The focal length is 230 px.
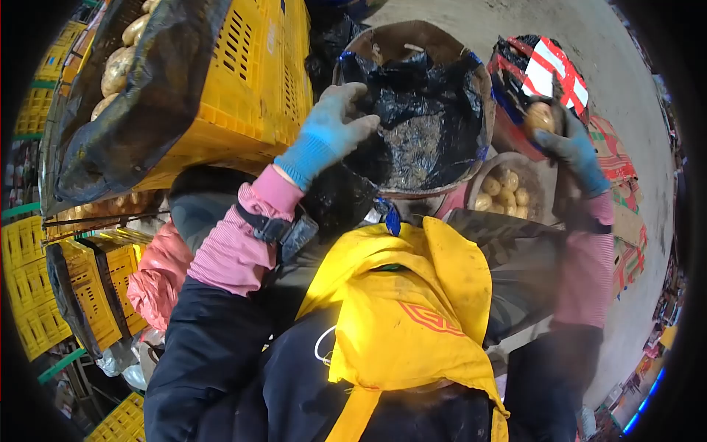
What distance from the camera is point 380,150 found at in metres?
0.61

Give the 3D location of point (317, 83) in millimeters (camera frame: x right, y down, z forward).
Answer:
(-76, -360, 494)

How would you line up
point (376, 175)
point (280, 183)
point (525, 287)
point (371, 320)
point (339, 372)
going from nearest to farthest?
point (339, 372), point (371, 320), point (280, 183), point (525, 287), point (376, 175)

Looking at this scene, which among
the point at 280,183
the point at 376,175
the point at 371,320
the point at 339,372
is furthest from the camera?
the point at 376,175

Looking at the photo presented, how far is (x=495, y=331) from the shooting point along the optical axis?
30.8 centimetres

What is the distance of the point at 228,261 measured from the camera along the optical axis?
0.809 feet

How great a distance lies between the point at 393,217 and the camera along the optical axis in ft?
1.78

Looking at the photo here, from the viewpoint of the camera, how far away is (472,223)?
1.682 feet

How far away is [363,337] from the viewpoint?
0.671ft

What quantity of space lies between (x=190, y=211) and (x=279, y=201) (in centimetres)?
15.3

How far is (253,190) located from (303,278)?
176 millimetres

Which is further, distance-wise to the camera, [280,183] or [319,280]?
[319,280]

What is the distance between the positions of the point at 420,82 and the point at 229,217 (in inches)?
24.55

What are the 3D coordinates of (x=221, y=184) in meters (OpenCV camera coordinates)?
(-0.192, -0.061, 0.305)

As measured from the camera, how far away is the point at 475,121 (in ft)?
1.53

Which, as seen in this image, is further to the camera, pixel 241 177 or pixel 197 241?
pixel 241 177

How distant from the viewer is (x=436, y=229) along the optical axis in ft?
1.37

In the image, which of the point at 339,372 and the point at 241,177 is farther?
the point at 241,177

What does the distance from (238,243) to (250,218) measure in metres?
0.03

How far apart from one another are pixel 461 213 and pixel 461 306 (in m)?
0.32

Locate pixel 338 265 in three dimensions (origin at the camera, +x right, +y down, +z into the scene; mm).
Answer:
(-14, 69, 381)

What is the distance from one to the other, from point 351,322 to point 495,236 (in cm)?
37.8

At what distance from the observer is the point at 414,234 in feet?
1.75
